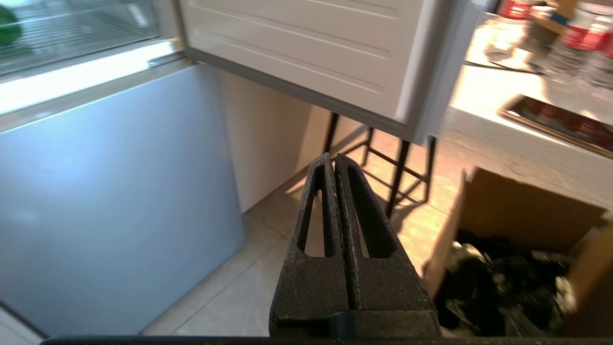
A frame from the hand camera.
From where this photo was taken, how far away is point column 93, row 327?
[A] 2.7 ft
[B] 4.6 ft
[A] 2.7 ft

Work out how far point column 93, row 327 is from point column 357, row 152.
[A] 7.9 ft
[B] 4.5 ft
[B] 4.5 ft

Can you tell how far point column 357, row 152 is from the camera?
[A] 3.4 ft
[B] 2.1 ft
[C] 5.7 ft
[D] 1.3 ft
[C] 5.7 ft

